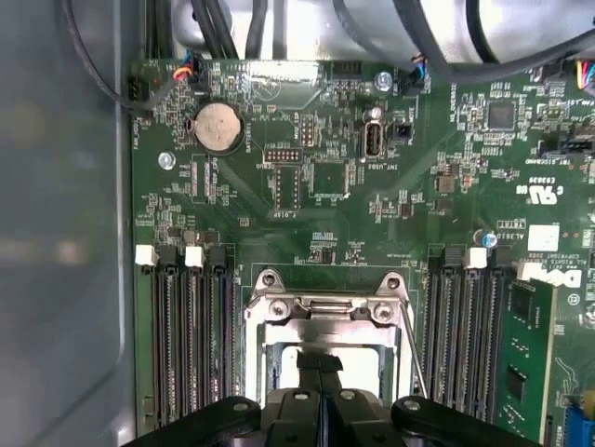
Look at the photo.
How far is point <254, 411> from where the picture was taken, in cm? 10.5
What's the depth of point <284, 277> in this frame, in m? 0.169
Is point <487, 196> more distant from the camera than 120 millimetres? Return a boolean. true
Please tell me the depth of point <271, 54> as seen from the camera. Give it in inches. 6.9
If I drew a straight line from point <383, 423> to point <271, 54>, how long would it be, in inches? 6.3
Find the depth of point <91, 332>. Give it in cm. 14.2
